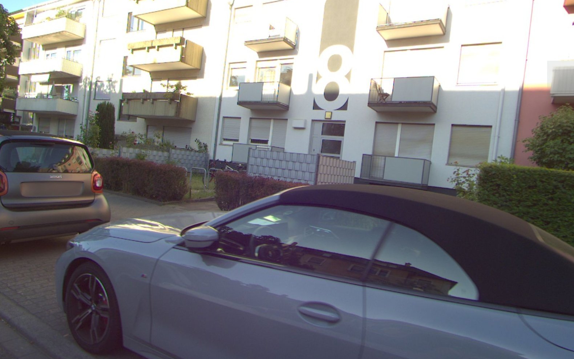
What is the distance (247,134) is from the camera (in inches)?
707

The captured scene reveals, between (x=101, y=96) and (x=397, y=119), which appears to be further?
(x=101, y=96)

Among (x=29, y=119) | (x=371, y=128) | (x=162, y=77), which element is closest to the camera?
(x=371, y=128)

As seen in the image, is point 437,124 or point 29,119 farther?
point 29,119

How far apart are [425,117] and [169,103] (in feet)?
41.5

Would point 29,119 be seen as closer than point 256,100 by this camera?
No

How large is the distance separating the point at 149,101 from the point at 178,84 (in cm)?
476

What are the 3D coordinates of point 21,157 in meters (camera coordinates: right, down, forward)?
(-3.29, -0.26, 4.49)

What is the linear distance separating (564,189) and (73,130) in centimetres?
2961

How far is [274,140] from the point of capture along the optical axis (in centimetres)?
1717

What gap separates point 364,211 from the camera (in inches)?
73.8

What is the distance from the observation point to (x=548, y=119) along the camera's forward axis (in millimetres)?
9590

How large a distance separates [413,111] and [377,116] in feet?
4.66

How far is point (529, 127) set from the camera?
11.5 m

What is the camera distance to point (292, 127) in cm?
1634

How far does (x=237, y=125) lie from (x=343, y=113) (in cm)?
599

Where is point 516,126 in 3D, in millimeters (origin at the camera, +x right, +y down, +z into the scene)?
(7503, -1653, 11581)

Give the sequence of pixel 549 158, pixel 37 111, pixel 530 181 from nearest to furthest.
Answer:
pixel 530 181 < pixel 549 158 < pixel 37 111

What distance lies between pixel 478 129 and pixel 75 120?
26599 millimetres

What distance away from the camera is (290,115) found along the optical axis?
54.3 ft

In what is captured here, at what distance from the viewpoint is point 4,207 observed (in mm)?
4327

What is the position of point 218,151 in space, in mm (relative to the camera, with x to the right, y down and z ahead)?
(-3598, -1406, 18960)

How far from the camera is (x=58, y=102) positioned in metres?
25.3
